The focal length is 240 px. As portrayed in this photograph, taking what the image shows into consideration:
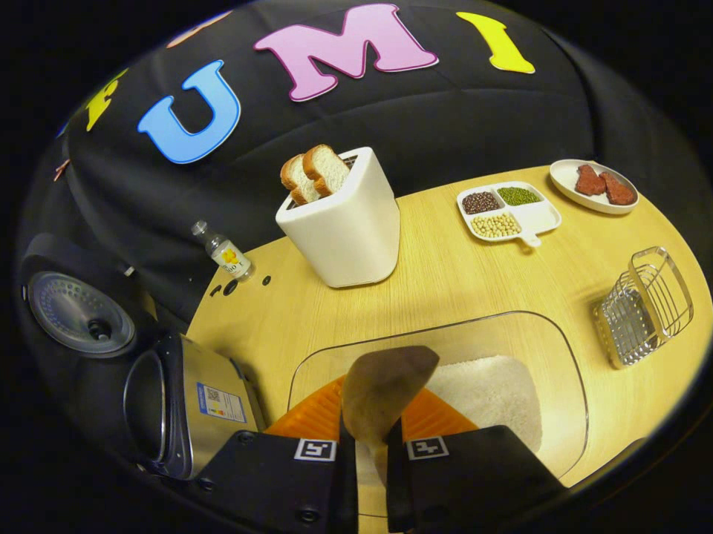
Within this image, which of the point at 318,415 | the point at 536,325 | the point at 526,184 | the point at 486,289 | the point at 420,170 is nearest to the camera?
the point at 318,415

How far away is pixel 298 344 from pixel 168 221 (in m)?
0.697

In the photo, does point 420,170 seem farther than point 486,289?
Yes

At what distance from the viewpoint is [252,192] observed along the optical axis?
585mm

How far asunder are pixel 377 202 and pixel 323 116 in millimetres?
338

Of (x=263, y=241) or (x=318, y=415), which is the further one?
(x=263, y=241)

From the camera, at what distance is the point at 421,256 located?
1.190 ft

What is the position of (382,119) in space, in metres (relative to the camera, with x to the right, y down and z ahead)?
(0.055, -0.395, 0.455)

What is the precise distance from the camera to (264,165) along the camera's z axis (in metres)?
0.530

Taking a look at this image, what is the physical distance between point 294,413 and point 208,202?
0.716m

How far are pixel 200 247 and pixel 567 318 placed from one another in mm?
956

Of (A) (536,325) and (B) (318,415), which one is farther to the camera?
(A) (536,325)

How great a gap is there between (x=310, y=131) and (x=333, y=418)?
597 mm

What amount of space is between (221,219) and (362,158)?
517 millimetres

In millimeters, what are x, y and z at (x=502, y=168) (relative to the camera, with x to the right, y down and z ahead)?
(412, -325, 529)

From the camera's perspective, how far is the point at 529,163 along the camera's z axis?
0.501m

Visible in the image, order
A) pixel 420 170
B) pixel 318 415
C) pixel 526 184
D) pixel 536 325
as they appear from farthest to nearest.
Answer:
pixel 420 170, pixel 526 184, pixel 536 325, pixel 318 415

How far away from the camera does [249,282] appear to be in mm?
533

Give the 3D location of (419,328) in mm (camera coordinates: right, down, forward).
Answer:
(77, 86, 275)

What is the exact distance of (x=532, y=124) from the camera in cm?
40.4

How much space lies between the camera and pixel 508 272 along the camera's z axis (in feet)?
0.880

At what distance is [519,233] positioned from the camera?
285 millimetres

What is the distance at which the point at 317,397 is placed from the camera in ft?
0.346
